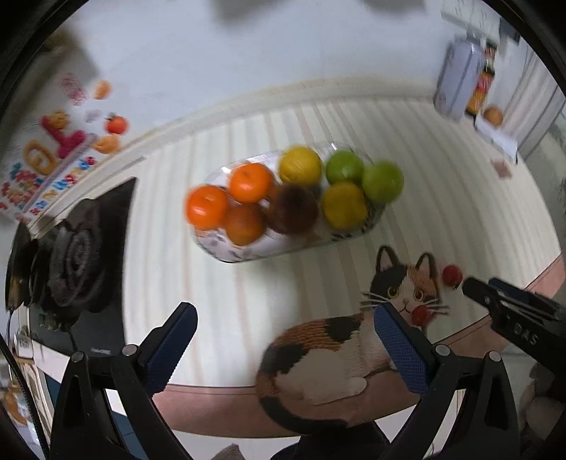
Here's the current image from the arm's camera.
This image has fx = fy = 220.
Euclidean distance the brown fruit at (294,209) to the patterned oval tray at (248,253) (centimetres):
8.8
nearest to cam (the patterned oval tray|the brown fruit):
brown fruit
the brown fruit_width (centimetres):
6.0
